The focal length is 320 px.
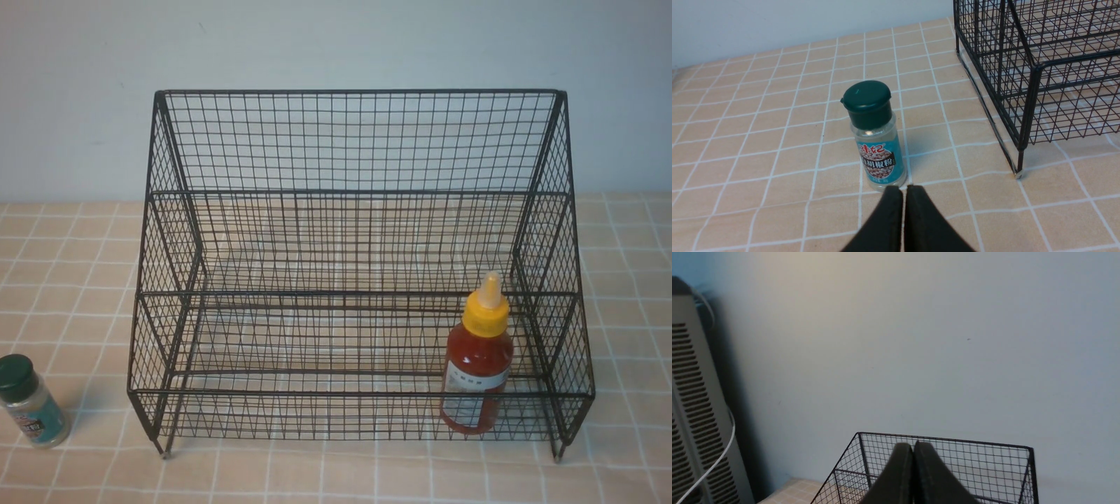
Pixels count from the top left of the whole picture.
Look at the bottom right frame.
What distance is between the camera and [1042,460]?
63.1 centimetres

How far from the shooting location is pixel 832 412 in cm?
91.9

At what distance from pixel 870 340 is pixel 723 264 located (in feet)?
1.956

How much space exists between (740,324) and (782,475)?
549 mm

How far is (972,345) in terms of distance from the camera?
637 mm

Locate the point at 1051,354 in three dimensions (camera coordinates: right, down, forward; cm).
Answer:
(26.3, -5.2, 56.5)

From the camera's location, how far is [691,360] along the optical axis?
1006 mm

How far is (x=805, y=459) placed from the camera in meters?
1.063

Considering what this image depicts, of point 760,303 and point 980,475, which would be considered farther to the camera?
point 760,303

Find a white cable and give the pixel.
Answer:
[723,453]

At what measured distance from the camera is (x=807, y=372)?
922 millimetres

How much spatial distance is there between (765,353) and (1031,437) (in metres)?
0.806

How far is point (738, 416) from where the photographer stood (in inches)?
47.23

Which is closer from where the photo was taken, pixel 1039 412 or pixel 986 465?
pixel 1039 412

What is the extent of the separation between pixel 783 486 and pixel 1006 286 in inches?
37.93

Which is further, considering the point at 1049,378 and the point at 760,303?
the point at 760,303

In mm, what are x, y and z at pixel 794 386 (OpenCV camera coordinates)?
(-333, 9, 978)

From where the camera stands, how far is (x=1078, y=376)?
553mm
